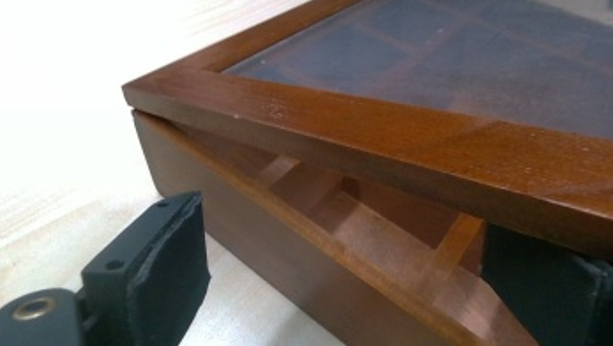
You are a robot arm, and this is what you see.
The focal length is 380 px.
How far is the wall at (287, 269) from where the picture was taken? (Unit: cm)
It's about 13.2cm away.
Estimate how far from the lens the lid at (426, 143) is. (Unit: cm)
I'd say 7.8cm.
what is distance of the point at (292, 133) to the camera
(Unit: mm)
About 92mm.
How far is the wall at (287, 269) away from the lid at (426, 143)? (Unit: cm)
About 7.4cm.
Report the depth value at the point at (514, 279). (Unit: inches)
2.9in or so.
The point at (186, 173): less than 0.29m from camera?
yep
